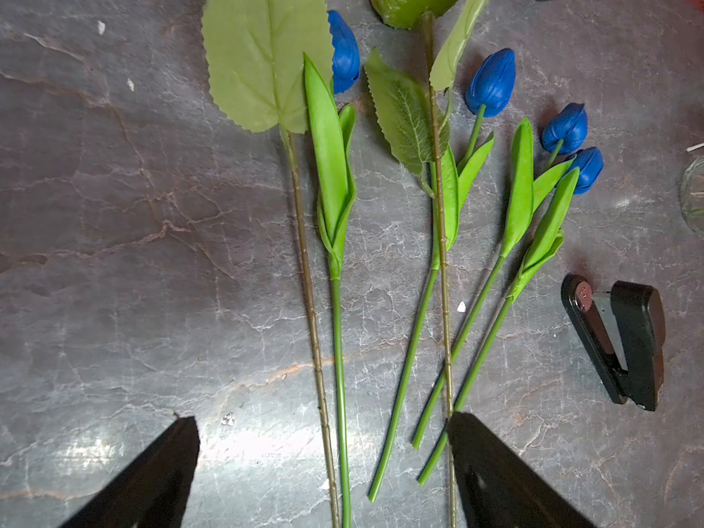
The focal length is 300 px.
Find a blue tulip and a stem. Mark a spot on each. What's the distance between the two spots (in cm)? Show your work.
Blue tulip: pixel (493, 83), depth ≈ 22.7 cm
Stem: pixel (431, 273), depth ≈ 22.6 cm
Difference across the image ≈ 14.5 cm
Depth difference = 22.7 − 22.6 = 0.1 cm
Total distance = √(difference across the image² + depth difference²) = √(14.5² + 0.1²) = 14.5 cm
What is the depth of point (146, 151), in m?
0.16
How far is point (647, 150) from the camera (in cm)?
37.5
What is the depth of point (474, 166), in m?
0.24
